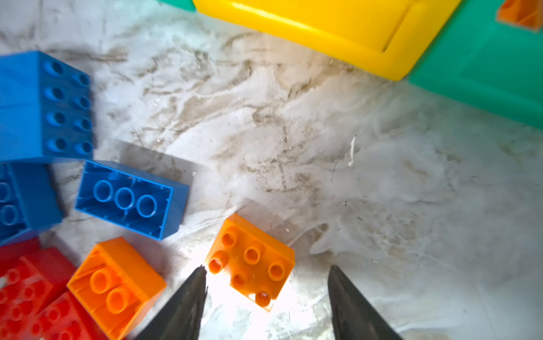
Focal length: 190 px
For the blue brick located at (x=140, y=201), what's the left/right correction for the gripper?
Left 3.2 inches.

For the yellow container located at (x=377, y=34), what's the left/right correction for the gripper?
Right 2.0 inches.

For the studded orange lego located at (x=247, y=255), what's the left/right correction for the gripper?
Left 0.5 inches.

